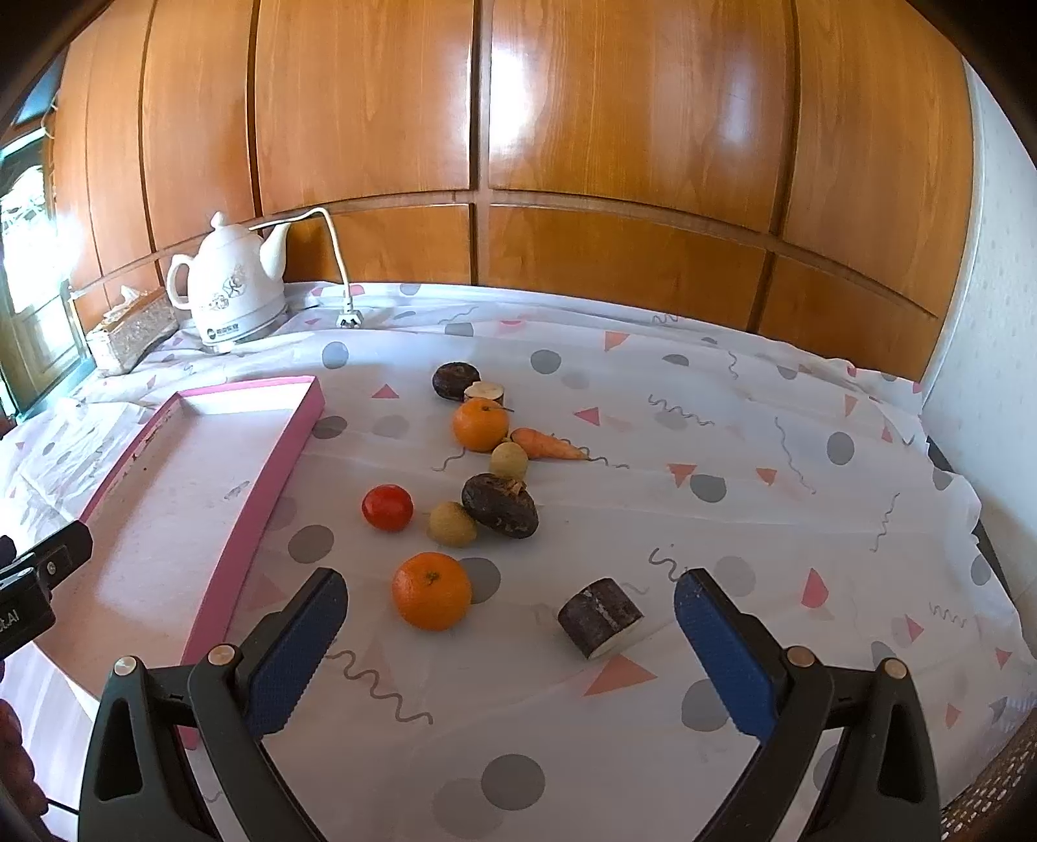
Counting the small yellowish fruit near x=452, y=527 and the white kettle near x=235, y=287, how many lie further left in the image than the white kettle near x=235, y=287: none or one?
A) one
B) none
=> B) none
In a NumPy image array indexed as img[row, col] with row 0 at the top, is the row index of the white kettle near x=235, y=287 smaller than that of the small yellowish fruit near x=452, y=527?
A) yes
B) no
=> A) yes
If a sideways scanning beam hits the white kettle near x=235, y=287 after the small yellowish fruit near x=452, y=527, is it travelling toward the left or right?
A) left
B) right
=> A) left
